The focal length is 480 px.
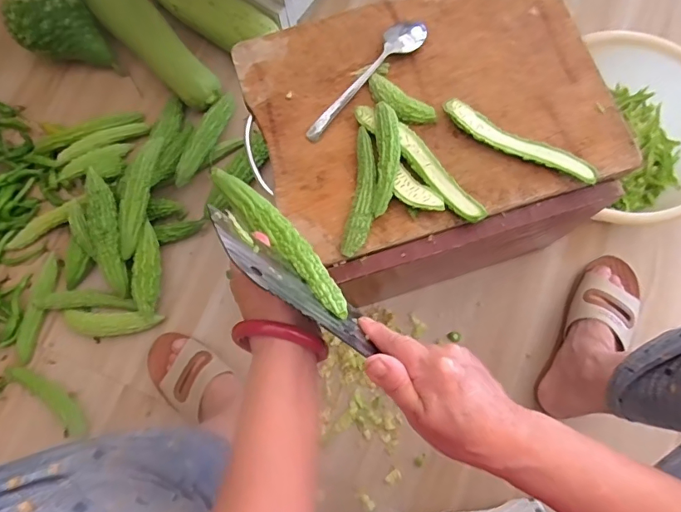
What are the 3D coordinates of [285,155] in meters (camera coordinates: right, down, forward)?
(-0.063, -0.115, 0.545)

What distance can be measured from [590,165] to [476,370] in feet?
0.974

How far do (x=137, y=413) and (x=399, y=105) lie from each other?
572 millimetres

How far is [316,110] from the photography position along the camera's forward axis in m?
0.553

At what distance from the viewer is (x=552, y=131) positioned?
1.745 ft

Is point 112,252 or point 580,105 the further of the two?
point 112,252

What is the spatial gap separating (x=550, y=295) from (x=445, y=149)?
0.327 metres

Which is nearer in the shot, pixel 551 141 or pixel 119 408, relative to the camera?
pixel 551 141

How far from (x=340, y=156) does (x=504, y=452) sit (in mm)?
345

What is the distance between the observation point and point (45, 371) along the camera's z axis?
2.425 feet

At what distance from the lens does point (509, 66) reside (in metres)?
0.556

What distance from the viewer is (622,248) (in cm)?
74.4

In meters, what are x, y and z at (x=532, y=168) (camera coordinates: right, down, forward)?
(0.208, -0.095, 0.518)

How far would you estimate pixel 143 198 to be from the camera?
72.4 centimetres

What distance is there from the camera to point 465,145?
0.535 metres

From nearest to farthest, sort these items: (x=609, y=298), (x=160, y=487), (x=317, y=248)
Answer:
(x=160, y=487) < (x=317, y=248) < (x=609, y=298)

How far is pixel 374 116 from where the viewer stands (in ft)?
1.755

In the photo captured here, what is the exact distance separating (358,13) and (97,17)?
497mm

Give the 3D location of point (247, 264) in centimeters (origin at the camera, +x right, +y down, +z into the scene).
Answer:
(-6.2, 0.6, 31.6)

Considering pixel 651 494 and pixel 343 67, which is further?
pixel 343 67

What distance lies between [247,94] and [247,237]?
0.282 meters

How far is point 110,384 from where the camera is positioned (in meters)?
0.726

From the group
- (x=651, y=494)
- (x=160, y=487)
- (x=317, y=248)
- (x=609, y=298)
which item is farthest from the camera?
(x=609, y=298)
